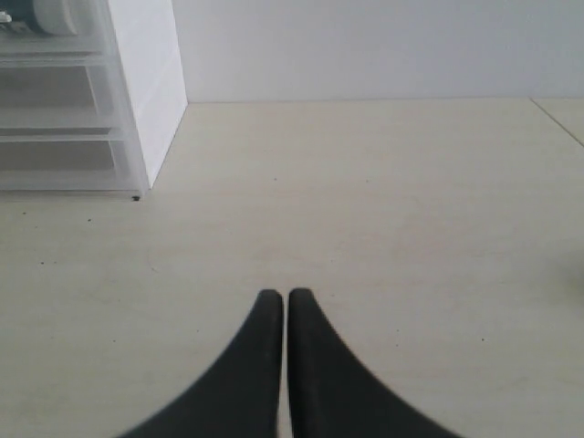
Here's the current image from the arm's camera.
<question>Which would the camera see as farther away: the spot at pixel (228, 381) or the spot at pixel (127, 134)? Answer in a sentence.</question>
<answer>The spot at pixel (127, 134), it's more distant.</answer>
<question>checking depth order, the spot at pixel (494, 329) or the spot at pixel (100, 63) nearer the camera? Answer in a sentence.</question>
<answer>The spot at pixel (494, 329) sits closer.</answer>
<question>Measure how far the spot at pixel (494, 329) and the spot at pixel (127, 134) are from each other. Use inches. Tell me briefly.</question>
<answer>About 14.2 inches.</answer>
